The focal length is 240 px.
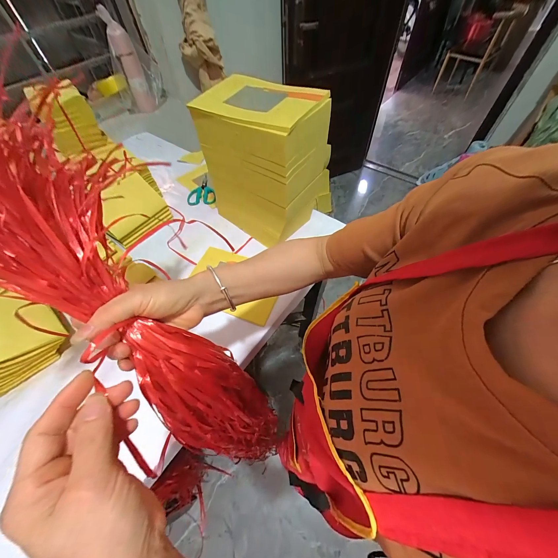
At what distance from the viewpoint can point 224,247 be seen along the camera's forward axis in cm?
76.0

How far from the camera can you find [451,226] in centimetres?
18.8

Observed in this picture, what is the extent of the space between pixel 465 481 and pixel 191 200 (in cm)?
83.5

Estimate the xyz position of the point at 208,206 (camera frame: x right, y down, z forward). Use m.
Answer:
(-0.226, -0.231, 0.775)

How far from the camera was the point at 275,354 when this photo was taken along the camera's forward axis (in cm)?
140.1

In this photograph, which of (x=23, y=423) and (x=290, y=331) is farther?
(x=290, y=331)

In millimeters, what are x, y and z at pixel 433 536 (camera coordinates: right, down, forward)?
(86, 143, 135)

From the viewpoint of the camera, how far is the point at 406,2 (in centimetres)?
179.9

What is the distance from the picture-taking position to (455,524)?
0.417 feet

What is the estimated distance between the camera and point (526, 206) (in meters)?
0.159

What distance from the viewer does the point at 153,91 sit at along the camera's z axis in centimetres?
102.3

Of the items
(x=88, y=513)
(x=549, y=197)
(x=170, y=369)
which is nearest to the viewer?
(x=88, y=513)

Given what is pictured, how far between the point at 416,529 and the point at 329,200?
6.010ft

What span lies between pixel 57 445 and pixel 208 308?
0.149m

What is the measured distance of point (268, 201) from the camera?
0.541 meters

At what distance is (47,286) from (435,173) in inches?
102.88

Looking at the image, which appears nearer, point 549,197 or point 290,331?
point 549,197

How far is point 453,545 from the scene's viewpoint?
0.127m

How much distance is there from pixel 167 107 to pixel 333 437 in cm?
144.1

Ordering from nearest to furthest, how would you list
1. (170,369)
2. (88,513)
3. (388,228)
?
(88,513) → (170,369) → (388,228)

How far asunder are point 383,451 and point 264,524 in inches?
49.54

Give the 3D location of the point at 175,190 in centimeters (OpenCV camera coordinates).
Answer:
(-35.6, -30.4, 83.4)

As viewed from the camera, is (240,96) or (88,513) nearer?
(88,513)
